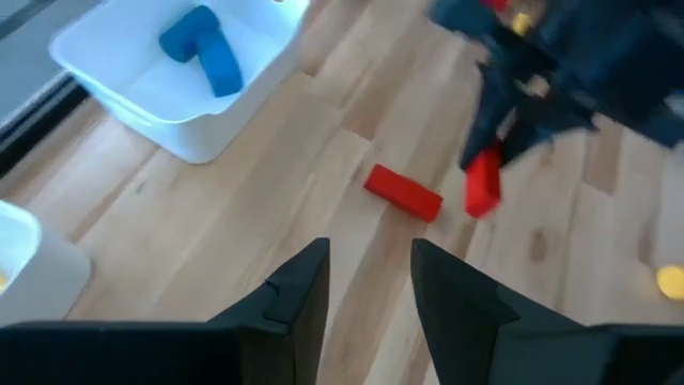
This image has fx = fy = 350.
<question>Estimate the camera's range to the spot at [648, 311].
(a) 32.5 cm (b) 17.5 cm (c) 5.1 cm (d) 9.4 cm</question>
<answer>(a) 32.5 cm</answer>
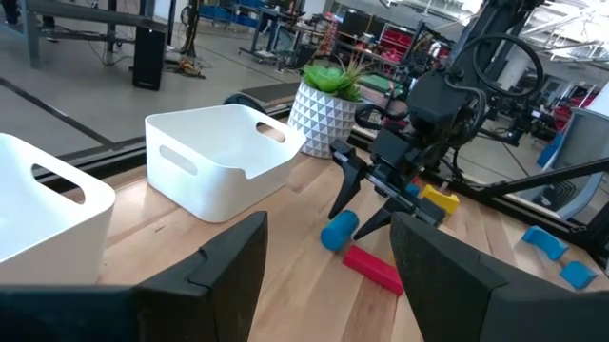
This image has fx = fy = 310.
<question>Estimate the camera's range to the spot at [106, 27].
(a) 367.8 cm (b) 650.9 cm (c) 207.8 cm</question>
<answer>(a) 367.8 cm</answer>
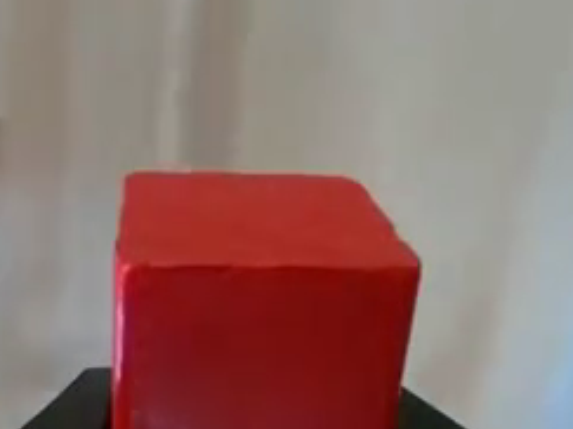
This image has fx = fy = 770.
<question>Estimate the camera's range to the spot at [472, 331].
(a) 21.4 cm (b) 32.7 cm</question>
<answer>(a) 21.4 cm</answer>
